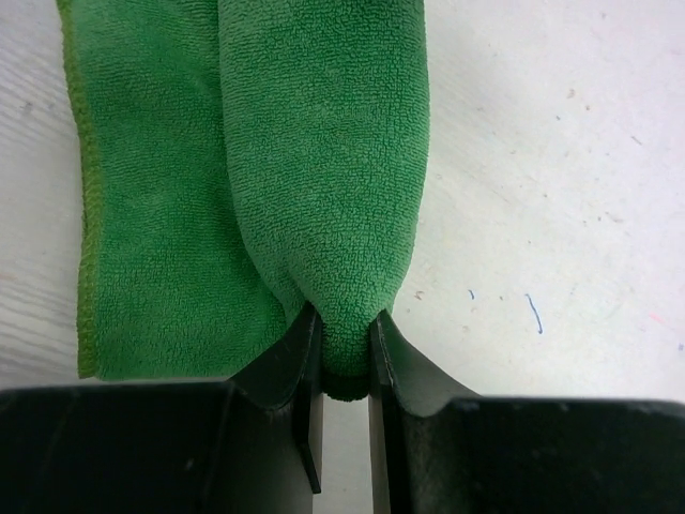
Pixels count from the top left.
Estimate how far from the lens the spot at pixel x=506, y=223 is.
About 22.5 centimeters
Estimate the camera's range to the green towel at x=321, y=161.
About 12.8 centimeters
From this vantage point, how far off is the spot at pixel x=619, y=102?
About 26.7 centimeters
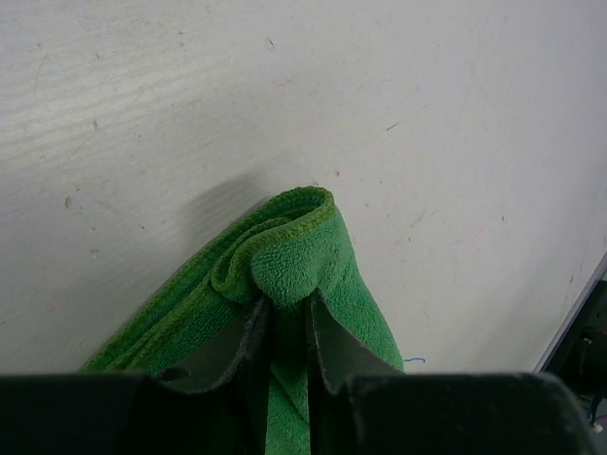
Estimate how far from the lens the green towel at x=291, y=256 is.
About 13.2 centimeters
Estimate the camera's range to the spot at pixel x=543, y=371.
About 36.0 centimeters
From this vantage point, how far off is the spot at pixel x=142, y=18?
About 13.3 centimeters
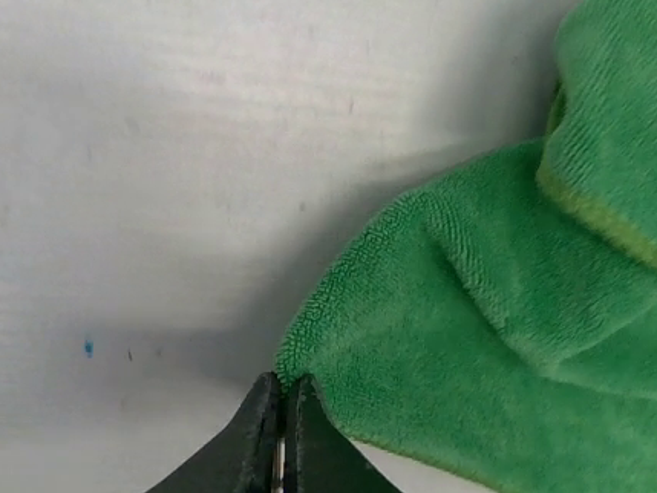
Estimate how far from the lens the pale desk at x=54, y=141 is.
About 14.0 centimeters
Estimate the camera's range to the green towel at x=559, y=371.
About 18.0 centimeters
From this vantage point, how far off is the spot at pixel x=435, y=257?
About 16.8 centimeters
